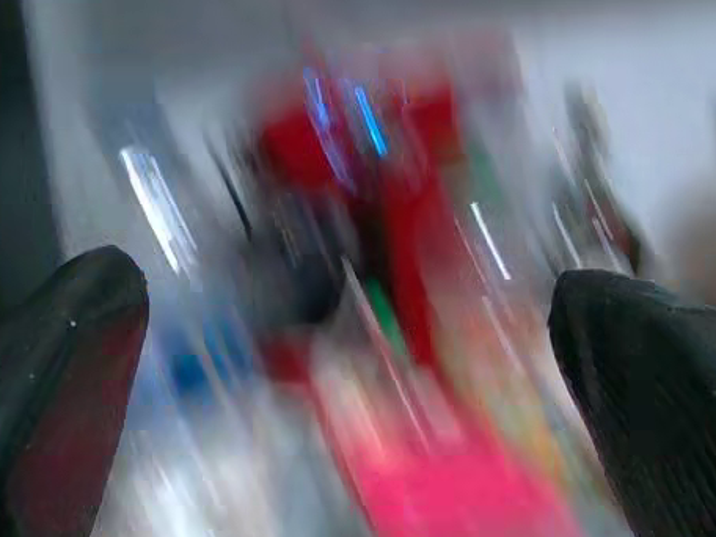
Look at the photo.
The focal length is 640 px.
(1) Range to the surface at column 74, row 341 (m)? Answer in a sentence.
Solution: The depth of the surface at column 74, row 341 is 0.069 meters.
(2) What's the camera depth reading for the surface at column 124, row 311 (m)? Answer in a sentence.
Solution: Relative to the camera, the surface at column 124, row 311 sits at a depth of 0.087 meters.
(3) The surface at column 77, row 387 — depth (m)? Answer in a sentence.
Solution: The distance between the camera and the surface at column 77, row 387 comes out to 0.070 meters.
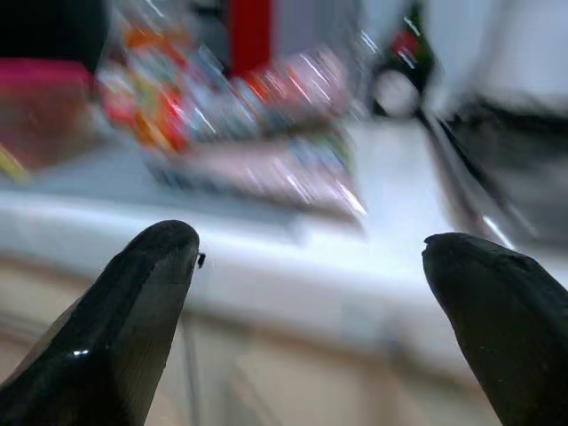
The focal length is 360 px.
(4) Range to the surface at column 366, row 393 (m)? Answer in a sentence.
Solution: The depth of the surface at column 366, row 393 is 0.165 meters.
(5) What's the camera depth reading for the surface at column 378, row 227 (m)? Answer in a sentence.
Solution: Relative to the camera, the surface at column 378, row 227 sits at a depth of 0.189 meters.
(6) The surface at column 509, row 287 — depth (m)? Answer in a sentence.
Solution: The distance between the camera and the surface at column 509, row 287 comes out to 0.069 meters.
